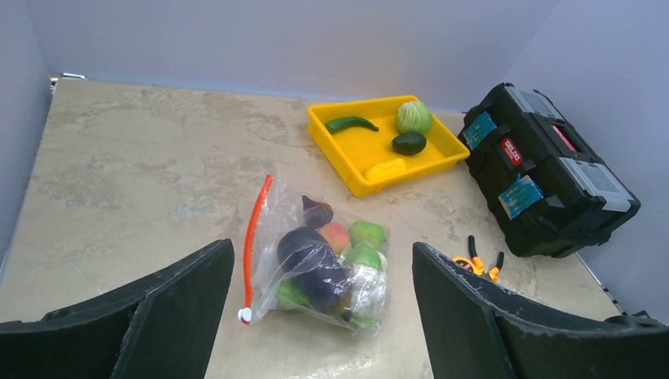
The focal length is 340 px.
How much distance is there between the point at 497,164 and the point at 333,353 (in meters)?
0.584

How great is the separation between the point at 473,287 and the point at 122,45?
83.0 cm

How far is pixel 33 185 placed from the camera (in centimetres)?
52.0

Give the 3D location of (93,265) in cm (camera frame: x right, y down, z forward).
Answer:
(-34.6, 10.5, 47.5)

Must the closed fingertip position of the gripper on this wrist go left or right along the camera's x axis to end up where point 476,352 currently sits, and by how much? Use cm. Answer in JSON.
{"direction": "right", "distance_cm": 4.0}

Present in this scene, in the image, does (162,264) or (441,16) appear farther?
(441,16)

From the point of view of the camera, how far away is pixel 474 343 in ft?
0.268

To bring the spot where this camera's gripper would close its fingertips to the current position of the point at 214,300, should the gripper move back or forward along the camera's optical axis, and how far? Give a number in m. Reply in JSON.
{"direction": "back", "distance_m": 0.022}

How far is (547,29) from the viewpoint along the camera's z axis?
96.7 centimetres

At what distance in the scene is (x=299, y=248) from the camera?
0.466m

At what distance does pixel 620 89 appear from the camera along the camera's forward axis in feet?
2.667

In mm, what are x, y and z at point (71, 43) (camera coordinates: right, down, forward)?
(-525, -288, 660)

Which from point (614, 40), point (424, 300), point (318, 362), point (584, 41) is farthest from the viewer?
point (584, 41)

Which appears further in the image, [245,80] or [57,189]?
[245,80]

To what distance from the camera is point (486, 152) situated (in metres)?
0.847

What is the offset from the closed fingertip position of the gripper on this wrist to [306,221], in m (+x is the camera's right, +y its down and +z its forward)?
(-0.046, 0.026, 0.419)

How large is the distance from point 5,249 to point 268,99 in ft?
1.869

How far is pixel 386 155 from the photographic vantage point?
33.52 inches

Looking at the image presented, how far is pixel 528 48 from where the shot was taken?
1019 millimetres

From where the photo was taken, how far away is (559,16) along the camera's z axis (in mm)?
932

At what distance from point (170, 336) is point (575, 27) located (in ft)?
3.788

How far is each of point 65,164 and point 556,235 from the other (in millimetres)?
917

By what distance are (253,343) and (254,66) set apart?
617mm

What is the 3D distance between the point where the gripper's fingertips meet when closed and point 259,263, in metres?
0.360

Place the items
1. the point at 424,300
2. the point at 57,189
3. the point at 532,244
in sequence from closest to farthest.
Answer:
the point at 424,300 < the point at 57,189 < the point at 532,244

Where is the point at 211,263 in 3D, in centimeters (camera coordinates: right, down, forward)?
(-4.6, 2.6, 12.2)

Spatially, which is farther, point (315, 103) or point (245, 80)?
point (315, 103)
